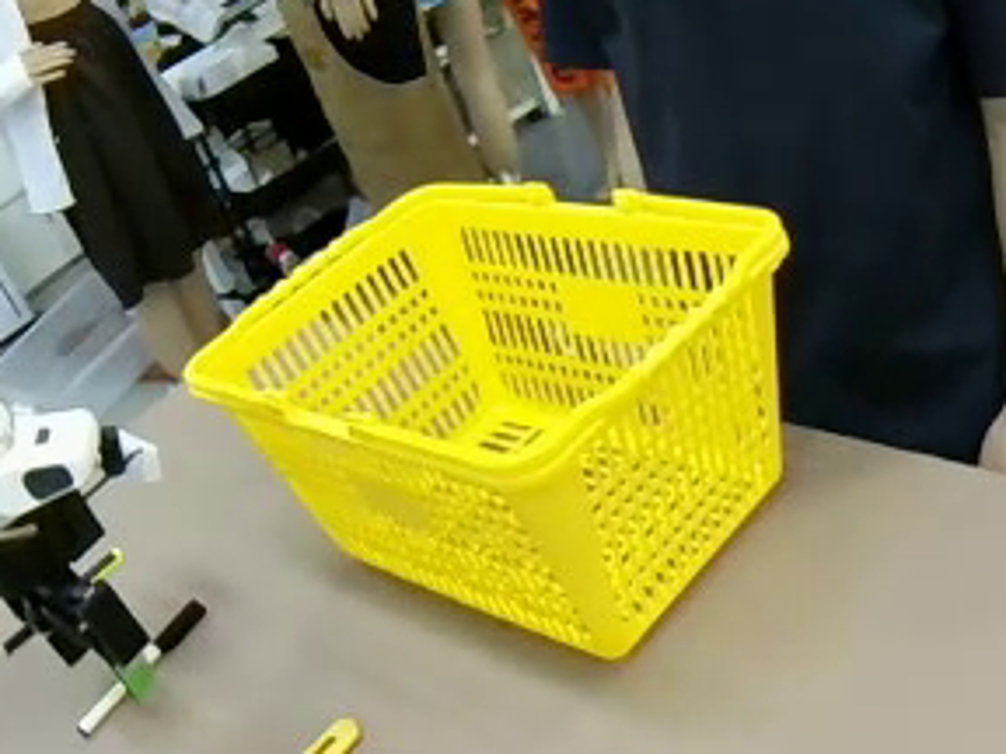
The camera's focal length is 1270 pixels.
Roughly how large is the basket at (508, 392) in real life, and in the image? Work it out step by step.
Actual size ≈ 33.7 cm
Opposite edges: (360, 556), (711, 205)
Size in the image = √((711 - 360)² + (556 - 205)²) = 496 px
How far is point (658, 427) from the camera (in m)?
0.694
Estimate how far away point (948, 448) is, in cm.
97.7
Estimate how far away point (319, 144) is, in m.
3.267
